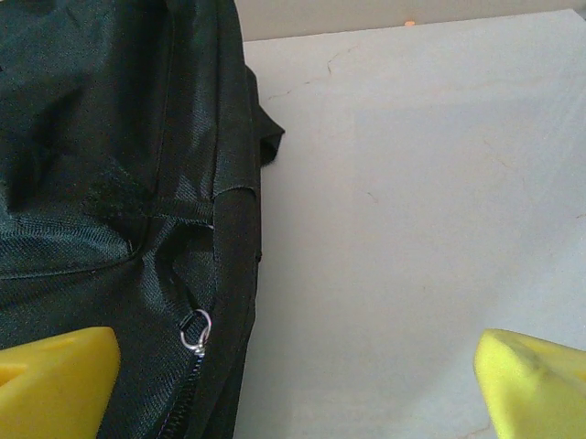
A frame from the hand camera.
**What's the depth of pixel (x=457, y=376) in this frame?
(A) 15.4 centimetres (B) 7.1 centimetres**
(A) 15.4 centimetres

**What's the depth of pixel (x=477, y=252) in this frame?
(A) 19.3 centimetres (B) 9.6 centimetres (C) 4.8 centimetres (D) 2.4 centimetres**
(A) 19.3 centimetres

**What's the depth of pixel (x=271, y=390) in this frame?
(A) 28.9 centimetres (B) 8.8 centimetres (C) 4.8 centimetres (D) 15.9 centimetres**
(D) 15.9 centimetres

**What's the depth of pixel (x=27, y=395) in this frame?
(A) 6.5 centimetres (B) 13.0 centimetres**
(A) 6.5 centimetres

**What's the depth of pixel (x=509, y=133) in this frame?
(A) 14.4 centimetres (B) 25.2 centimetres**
(B) 25.2 centimetres

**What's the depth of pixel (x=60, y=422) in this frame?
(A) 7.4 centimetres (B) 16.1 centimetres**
(A) 7.4 centimetres

